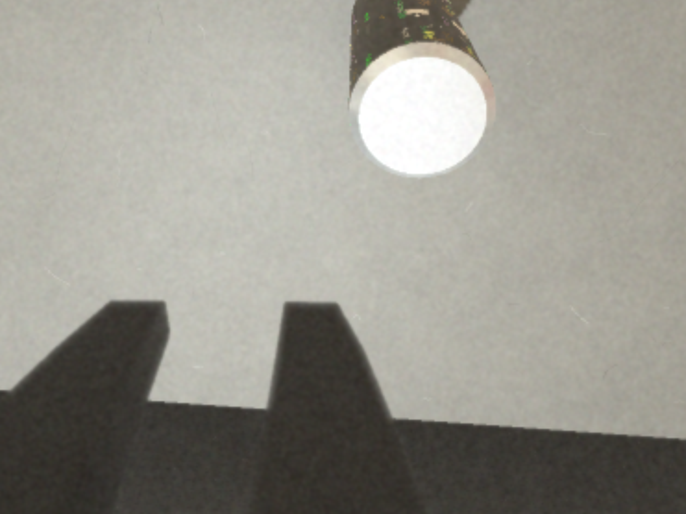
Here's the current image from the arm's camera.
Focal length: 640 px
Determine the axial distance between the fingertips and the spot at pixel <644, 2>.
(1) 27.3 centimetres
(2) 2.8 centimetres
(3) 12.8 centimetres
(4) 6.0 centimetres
(1)

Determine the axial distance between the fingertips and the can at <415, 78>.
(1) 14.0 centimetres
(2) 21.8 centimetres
(1)

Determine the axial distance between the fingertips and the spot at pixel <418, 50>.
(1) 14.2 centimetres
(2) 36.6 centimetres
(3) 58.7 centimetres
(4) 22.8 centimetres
(1)

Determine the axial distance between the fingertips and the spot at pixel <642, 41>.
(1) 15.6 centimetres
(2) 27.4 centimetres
(2)

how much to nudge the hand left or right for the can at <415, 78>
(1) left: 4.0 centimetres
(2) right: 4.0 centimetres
(2)

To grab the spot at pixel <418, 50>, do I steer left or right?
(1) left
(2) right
(2)

